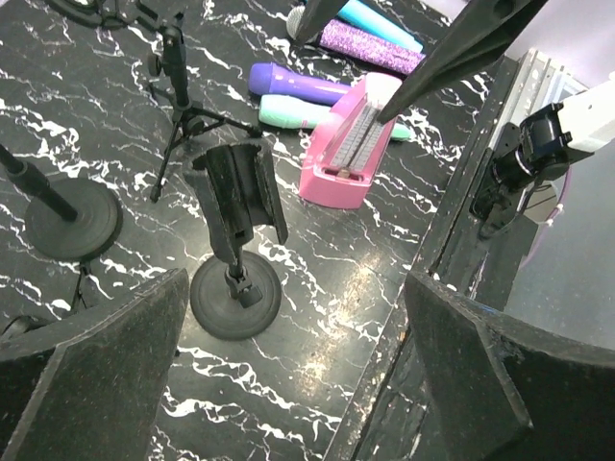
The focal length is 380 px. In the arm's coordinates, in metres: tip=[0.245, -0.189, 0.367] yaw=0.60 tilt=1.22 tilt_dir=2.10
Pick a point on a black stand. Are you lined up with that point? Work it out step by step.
Black stand: pixel (73, 216)
Going straight down, the gripper lands at: (245, 337)
Gap right in the image ≈ -0.215 m
Gap up in the image ≈ 0.134 m
Image right, in the arm's axes = (cos(yaw), sin(yaw)) = (cos(0.60), sin(0.60)) = (0.825, 0.565)
Image up, in the arm's axes = (-sin(yaw), cos(yaw)) = (-0.565, 0.825)
Move = gap right × image right + gap up × image up = -0.215 × (0.825, 0.565) + 0.134 × (-0.565, 0.825) = (-0.253, -0.011) m
Target = tip + move = (0.245, -0.189) + (-0.253, -0.011) = (-0.008, -0.200) m
Length of the move = √((-0.253)² + (-0.011)²) = 0.253 m
Lined up (within 0.02 m)? 0.253 ≥ 0.02, so no
